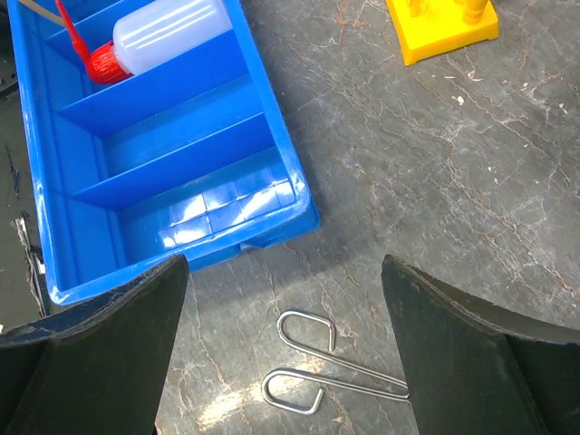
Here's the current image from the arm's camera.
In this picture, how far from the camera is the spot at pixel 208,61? approximately 31.1 centimeters
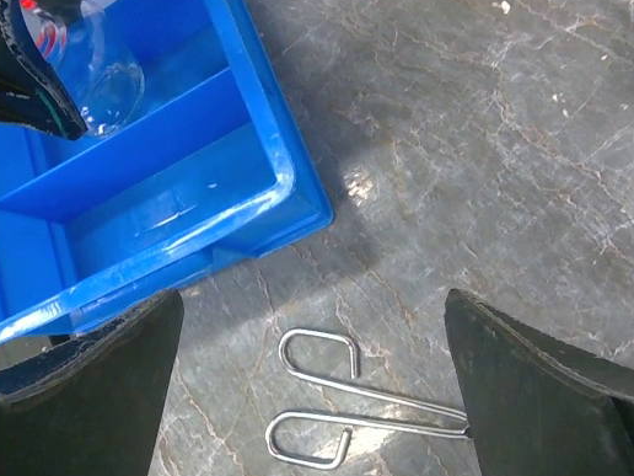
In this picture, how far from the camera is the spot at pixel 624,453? approximately 6.3 centimeters
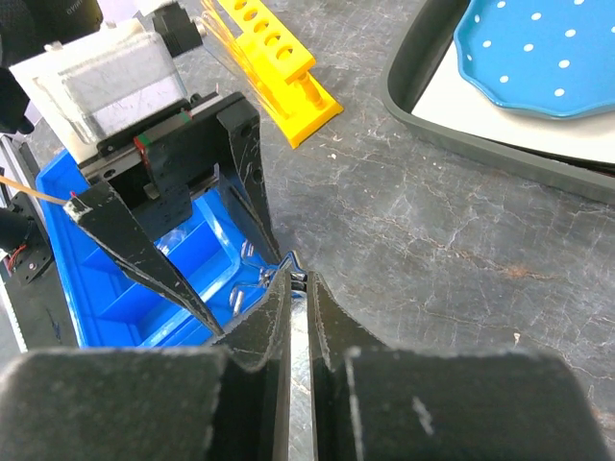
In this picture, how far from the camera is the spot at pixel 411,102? approximately 40.8 centimeters
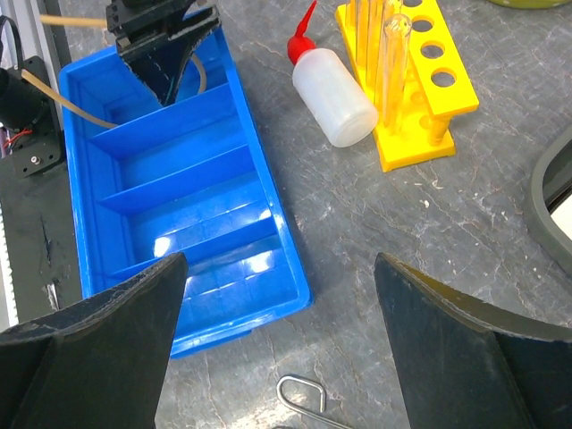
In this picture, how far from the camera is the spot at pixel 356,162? approximately 39.8 centimeters
